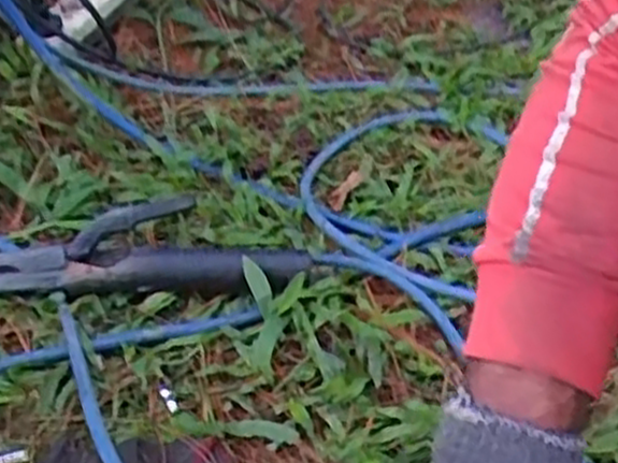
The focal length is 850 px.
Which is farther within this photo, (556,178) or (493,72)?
(493,72)

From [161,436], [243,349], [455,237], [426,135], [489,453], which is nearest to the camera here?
[489,453]

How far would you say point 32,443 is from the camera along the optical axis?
57.1 centimetres

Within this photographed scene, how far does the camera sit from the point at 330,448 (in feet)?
1.94

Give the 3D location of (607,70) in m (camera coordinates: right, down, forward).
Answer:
(0.134, -0.072, 0.383)

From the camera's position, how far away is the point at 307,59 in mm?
1002

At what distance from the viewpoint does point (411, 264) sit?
75.0 centimetres

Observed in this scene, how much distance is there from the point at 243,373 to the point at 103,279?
0.14 meters

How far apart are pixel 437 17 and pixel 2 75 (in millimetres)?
544

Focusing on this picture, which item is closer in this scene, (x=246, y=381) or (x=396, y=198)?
(x=246, y=381)

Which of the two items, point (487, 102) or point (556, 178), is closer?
point (556, 178)

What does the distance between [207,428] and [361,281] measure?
7.41 inches

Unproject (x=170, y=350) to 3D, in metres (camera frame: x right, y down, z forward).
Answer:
(-0.108, 0.093, 0.656)

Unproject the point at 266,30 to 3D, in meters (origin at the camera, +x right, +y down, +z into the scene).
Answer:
(-0.052, -0.243, 1.031)

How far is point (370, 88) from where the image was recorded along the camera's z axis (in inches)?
38.09

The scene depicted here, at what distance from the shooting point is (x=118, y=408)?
61.5 cm

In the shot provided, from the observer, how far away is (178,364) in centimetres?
64.9

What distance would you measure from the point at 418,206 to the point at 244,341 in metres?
0.24

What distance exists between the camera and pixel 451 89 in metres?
0.97

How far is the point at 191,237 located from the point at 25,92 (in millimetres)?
273

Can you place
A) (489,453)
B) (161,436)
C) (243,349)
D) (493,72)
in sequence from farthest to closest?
(493,72) > (243,349) > (161,436) > (489,453)

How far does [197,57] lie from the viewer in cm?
98.8

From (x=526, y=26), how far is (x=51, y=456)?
813 millimetres
